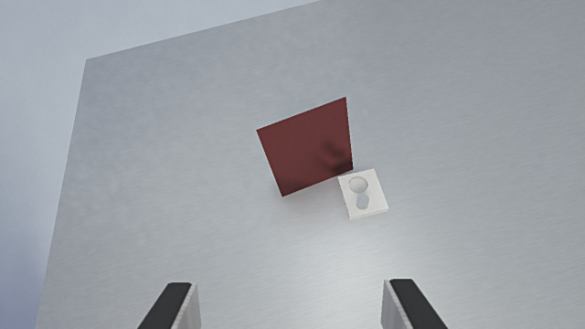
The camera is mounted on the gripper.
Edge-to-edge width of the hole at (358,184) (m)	0.033
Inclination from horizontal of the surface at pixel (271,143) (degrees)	75
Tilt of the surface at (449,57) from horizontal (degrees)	0
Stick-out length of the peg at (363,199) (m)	0.020
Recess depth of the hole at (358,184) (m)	0.010
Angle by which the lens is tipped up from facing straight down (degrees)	30
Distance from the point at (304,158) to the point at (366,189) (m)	0.121
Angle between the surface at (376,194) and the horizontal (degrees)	0
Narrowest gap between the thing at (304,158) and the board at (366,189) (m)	0.010
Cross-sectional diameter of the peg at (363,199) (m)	0.020
